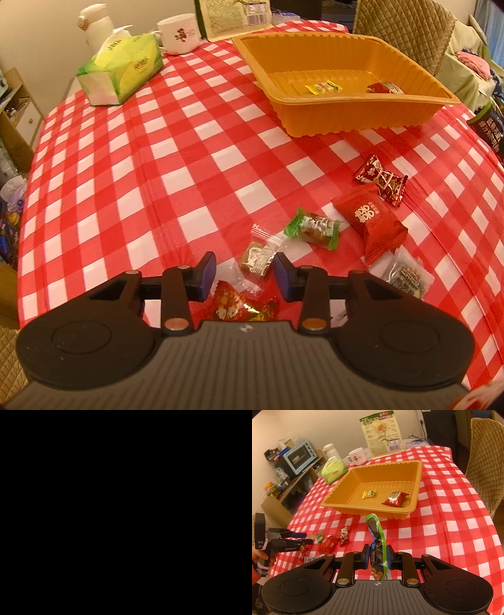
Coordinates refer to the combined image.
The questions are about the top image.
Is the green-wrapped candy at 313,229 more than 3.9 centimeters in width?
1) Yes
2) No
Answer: 2)
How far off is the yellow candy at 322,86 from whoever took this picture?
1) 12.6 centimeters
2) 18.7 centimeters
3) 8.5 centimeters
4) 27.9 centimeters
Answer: 4)
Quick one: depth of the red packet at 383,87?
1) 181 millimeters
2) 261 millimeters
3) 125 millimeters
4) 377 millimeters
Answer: 2)
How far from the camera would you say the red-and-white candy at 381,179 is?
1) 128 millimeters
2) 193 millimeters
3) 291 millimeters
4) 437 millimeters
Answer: 2)
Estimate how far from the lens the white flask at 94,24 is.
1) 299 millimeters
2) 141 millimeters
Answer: 1)
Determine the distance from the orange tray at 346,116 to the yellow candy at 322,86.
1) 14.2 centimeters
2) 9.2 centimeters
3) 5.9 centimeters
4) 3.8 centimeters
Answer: 2)
